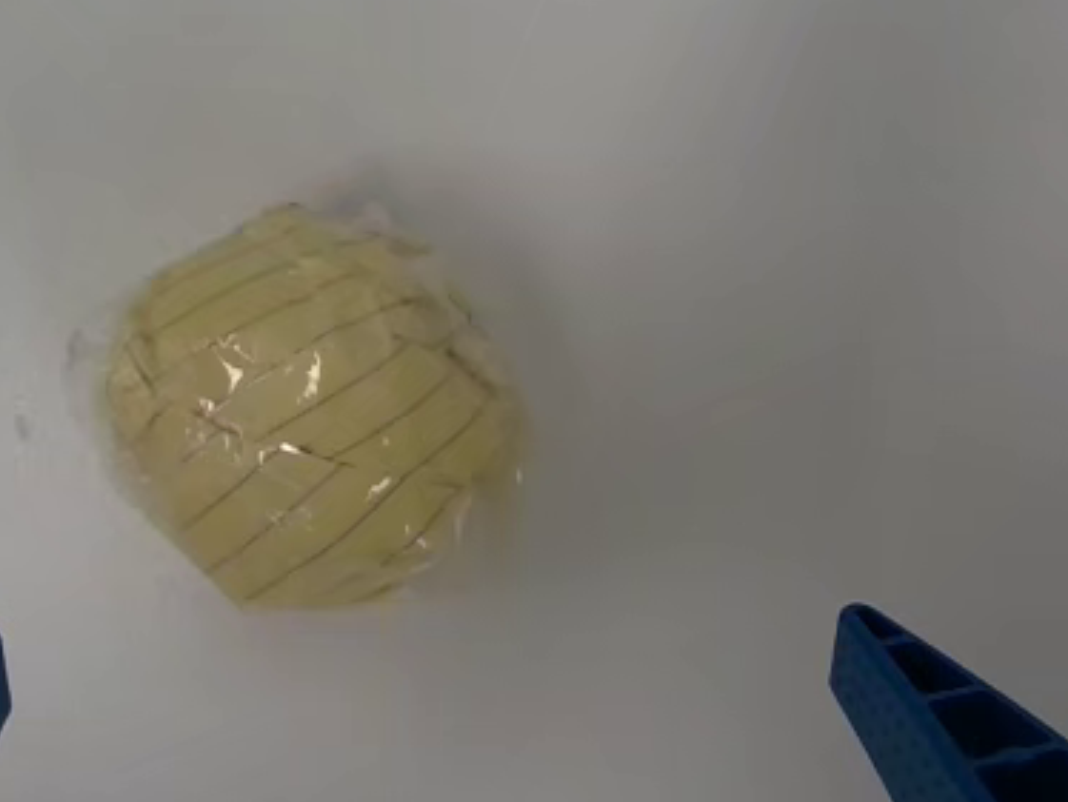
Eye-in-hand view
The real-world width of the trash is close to 2.4 inches.
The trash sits 6.5 inches from the camera.
